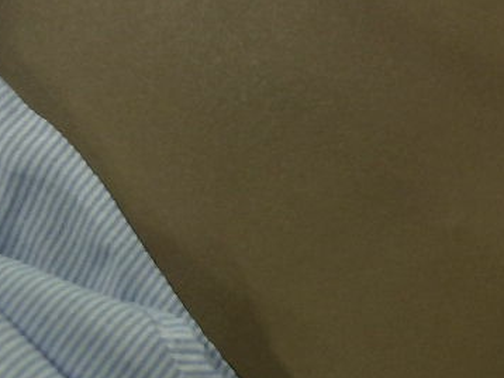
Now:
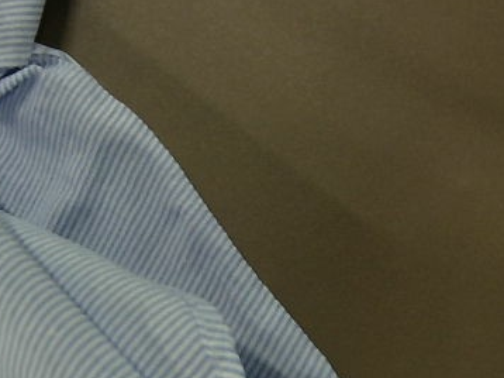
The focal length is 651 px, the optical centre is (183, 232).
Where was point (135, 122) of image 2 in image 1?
[58, 141]
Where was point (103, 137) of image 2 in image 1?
[18, 159]
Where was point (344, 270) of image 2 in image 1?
[306, 325]
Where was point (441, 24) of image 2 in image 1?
[423, 29]
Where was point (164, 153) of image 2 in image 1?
[91, 180]
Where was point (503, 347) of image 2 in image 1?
out of view
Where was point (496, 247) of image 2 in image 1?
[491, 301]
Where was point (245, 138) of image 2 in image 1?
[189, 163]
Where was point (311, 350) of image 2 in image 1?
out of view
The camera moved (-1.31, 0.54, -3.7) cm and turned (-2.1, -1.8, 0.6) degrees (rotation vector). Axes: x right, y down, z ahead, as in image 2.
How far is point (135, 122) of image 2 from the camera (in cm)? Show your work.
Match in image 1: (58, 141)
Lens distortion: small
Without the rotation = (58, 141) rotated by (2.1, 1.8, -0.6) degrees = (77, 118)
Shift in x = 77 - 135 = -58 px
Pixels from centre = 77 - 183 = -106 px
Depth = (focal length * move right - pixels from centre * move ahead) / shift = (651 * (-1.31) - (-106) * (-3.7)) / (-58) = (-852.81 - 392.2) / (-58) = -1245.01 / (-58) = 21.5 cm
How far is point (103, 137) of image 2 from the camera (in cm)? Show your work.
Match in image 1: (18, 159)
Lens distortion: small
Without the rotation = (18, 159) rotated by (2.1, 1.8, -0.6) degrees = (38, 137)
Shift in x = 38 - 103 = -65 px
Pixels from centre = 38 - 183 = -145 px
Depth = (focal length * move right - pixels from centre * move ahead) / shift = (651 * (-1.31) - (-145) * (-3.7)) / (-65) = (-852.81 - 536.5) / (-65) = -1389.31 / (-65) = 21.4 cm
